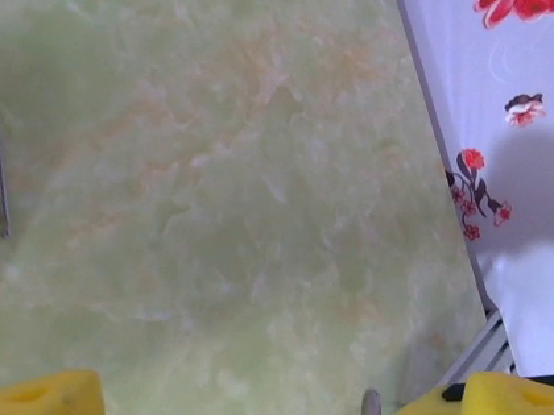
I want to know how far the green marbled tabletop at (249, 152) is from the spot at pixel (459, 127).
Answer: About 39.2 cm.
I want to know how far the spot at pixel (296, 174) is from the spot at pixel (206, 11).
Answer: About 13.4 cm.
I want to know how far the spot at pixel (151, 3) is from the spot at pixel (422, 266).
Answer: About 36.1 cm.
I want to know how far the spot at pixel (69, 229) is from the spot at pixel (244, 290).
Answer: About 12.1 cm.
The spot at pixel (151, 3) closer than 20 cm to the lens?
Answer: No.
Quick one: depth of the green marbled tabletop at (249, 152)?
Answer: About 36.3 cm.
